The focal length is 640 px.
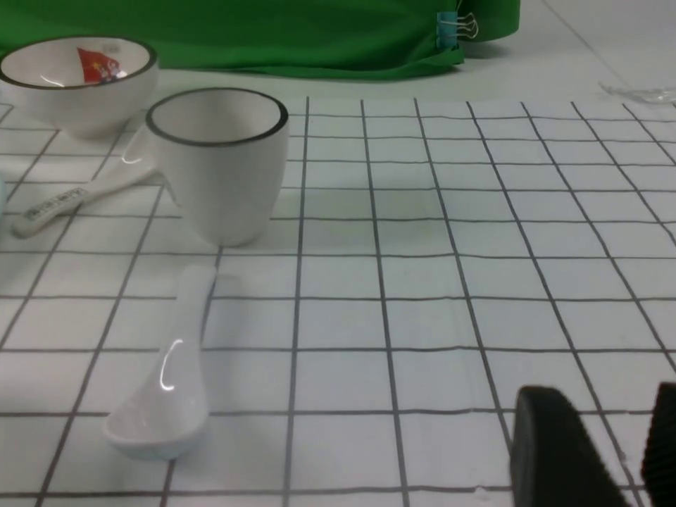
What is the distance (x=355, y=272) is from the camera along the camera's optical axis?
377 mm

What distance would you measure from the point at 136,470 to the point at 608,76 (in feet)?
1.944

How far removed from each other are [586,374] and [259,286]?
0.181 meters

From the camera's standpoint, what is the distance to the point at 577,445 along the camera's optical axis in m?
0.090

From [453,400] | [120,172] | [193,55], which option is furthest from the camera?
[193,55]

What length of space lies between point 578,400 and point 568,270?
106mm

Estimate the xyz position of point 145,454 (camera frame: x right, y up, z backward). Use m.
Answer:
(-0.081, -0.085, -0.274)

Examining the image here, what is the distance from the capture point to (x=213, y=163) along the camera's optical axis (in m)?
0.340

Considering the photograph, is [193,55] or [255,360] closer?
[255,360]

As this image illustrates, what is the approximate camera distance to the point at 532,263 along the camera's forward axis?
1.268ft

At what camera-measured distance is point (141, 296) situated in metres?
0.356

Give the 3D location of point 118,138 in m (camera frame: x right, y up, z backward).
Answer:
(-0.168, 0.088, -0.505)

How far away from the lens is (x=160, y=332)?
1.097 feet

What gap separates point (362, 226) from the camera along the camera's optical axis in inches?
16.40

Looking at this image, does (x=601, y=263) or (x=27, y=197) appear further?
(x=27, y=197)

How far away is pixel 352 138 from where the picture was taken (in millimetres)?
518

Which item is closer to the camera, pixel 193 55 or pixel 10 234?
pixel 10 234

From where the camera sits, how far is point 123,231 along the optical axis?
1.334 feet

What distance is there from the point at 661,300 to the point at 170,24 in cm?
48.4

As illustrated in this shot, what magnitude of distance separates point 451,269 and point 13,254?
0.840ft

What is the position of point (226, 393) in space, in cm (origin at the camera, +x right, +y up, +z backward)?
(-5.2, -6.5, -30.2)

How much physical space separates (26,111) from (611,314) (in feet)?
1.355

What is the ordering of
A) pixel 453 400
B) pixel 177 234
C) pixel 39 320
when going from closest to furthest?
1. pixel 453 400
2. pixel 39 320
3. pixel 177 234
